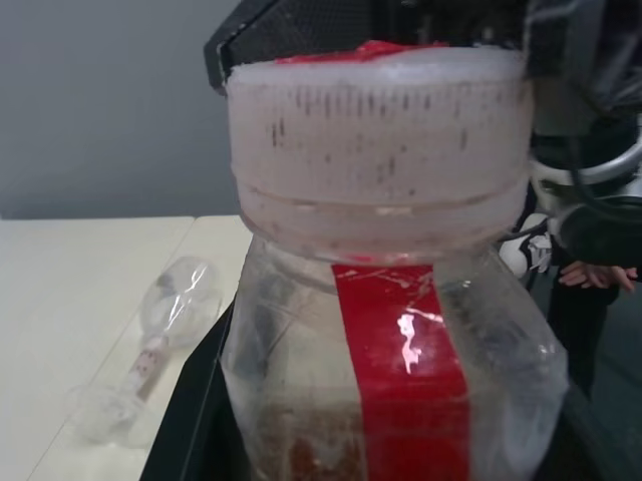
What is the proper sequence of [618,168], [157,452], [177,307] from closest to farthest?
[157,452], [618,168], [177,307]

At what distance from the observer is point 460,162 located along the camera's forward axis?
0.200 feet

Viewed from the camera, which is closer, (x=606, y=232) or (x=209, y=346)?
(x=209, y=346)

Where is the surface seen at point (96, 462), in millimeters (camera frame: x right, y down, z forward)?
(-166, 163, 289)

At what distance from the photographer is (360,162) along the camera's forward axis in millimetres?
62

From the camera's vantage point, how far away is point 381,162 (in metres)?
0.06

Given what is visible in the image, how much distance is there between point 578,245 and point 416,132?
25.2cm

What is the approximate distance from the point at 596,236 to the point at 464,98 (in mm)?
245

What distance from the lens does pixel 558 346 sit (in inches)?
2.60

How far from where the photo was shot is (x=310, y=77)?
0.06 m

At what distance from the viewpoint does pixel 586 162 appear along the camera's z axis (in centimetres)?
23.1

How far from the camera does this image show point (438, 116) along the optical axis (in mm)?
58

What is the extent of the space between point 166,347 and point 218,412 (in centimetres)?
28.2

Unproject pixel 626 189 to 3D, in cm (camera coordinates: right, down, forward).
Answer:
(18.4, -3.3, 23.3)

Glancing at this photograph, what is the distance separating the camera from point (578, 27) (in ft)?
0.28

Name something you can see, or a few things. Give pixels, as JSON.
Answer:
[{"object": "wine glass", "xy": [150, 351]}]

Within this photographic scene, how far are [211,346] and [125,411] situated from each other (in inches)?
9.23

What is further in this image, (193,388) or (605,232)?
(605,232)
